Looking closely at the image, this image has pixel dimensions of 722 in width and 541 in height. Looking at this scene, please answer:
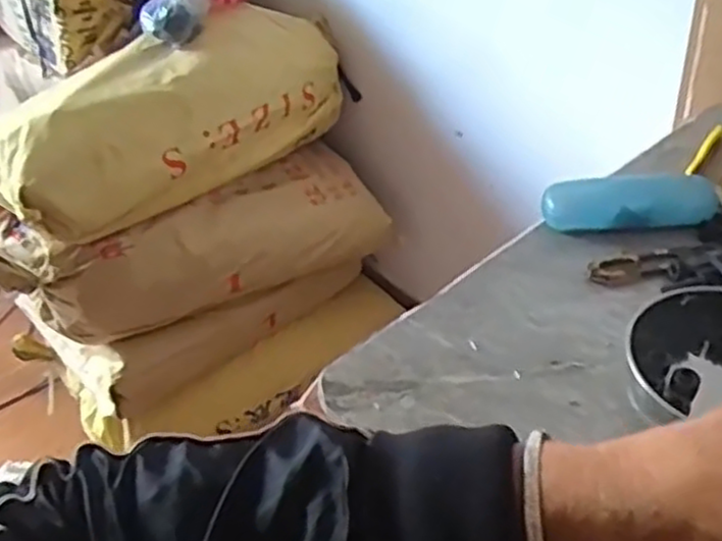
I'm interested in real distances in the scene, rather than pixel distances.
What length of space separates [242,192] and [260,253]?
4.36 inches

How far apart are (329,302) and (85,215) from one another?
2.002ft

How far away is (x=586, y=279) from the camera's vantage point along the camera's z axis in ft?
2.127

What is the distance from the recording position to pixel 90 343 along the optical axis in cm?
124.2

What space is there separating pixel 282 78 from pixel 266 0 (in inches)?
10.94

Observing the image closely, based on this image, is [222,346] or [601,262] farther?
[222,346]

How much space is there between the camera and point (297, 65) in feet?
4.210

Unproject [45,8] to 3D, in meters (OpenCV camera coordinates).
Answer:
(-0.626, -0.520, 1.455)

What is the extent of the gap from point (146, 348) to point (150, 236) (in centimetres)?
22.7

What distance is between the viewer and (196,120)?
115.4 cm

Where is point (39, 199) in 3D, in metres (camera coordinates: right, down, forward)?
(-0.439, -0.097, 1.006)

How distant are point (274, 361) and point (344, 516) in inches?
49.94

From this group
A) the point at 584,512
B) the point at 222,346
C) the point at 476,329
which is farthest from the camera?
the point at 222,346

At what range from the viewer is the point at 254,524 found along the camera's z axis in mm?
265

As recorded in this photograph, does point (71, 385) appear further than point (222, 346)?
Yes

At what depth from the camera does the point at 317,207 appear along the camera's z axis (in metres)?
1.373

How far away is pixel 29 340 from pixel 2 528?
1390 millimetres

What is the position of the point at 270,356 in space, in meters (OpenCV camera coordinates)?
(-0.180, 0.170, 1.491)

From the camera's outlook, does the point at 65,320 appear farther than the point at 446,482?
Yes

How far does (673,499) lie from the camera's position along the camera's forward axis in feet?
0.756

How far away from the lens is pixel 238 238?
127.3 centimetres

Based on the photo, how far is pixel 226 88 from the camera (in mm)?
1182

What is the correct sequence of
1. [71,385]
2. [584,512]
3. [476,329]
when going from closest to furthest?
[584,512] → [476,329] → [71,385]
